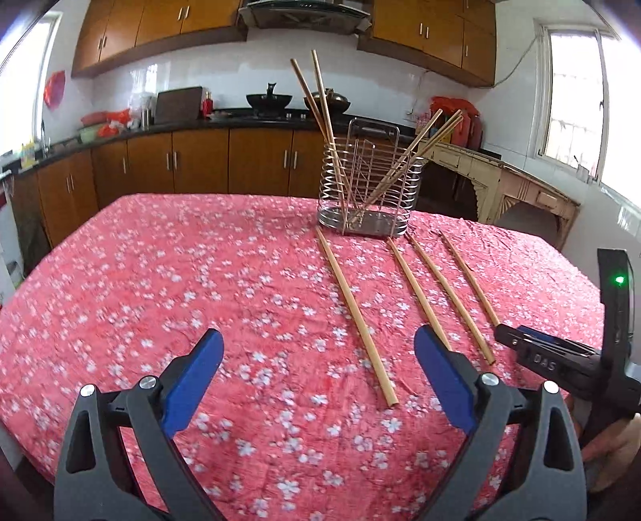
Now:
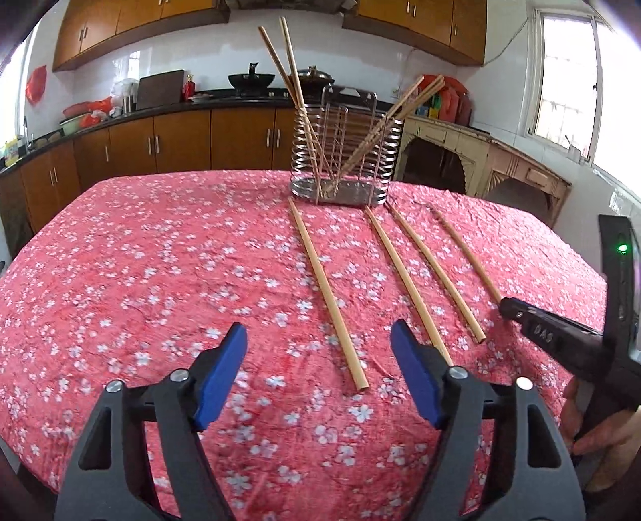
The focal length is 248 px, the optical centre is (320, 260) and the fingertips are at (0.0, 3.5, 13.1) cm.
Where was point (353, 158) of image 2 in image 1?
[377, 191]
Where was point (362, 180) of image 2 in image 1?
[384, 210]
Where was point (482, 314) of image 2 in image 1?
[492, 339]
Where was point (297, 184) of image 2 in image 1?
[324, 214]
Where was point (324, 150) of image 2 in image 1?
[351, 184]
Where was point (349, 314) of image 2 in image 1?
[379, 340]
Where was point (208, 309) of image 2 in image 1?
[252, 334]
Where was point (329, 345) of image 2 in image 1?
[363, 367]
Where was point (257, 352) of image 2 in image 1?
[301, 374]
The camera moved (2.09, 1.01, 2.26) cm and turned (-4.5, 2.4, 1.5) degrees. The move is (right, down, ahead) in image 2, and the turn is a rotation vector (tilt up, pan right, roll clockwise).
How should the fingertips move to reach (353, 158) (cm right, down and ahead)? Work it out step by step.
In image 1: (377, 191)
Lens distortion: too large to triangulate
Depth ~ 31.6 cm
Right of the camera ~ 4.6 cm
Down from the camera ~ -13.9 cm
Offset = (right, down, depth) - fingertips = (4.6, -13.9, 31.6) - (0.0, 3.5, 13.1) = (4.6, -17.4, 18.5) cm
Is that point where the fingertips would close? no
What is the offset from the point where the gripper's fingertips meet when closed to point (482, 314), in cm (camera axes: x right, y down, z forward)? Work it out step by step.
In image 1: (492, 339)
Lens distortion: too large to triangulate
Depth ~ 19.3 cm
Right of the camera ~ 15.3 cm
Down from the camera ~ 5.1 cm
Offset = (right, down, depth) - fingertips = (15.3, 5.1, 19.3) - (0.0, 3.5, 13.1) = (15.3, 1.6, 6.2) cm
Is that point where the fingertips would close? no
